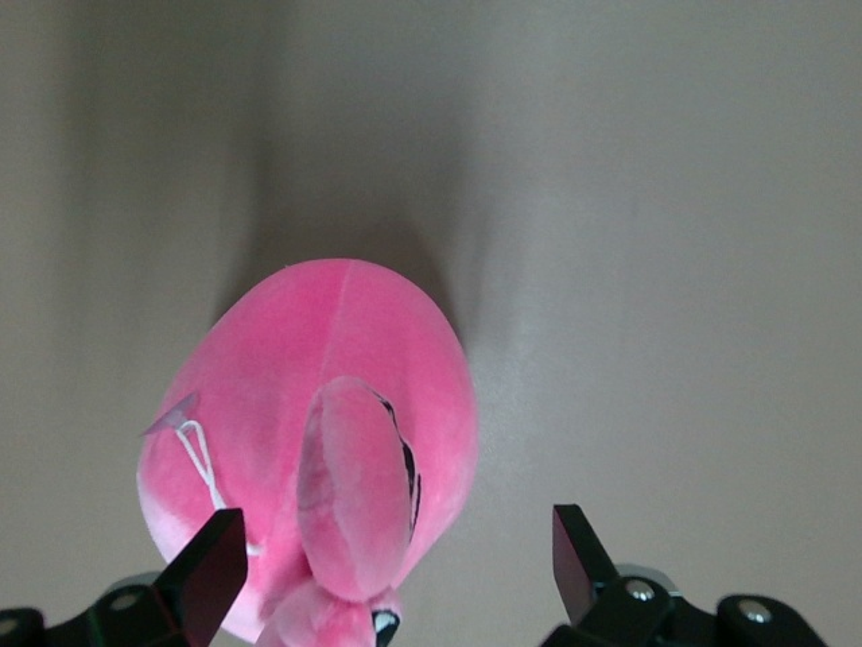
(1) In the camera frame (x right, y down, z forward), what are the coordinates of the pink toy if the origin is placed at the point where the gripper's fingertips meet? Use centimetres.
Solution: -2.2, -3.5, -1.7
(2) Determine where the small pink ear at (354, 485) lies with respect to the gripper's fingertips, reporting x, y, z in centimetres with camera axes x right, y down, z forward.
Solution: -1.0, -1.8, -2.9
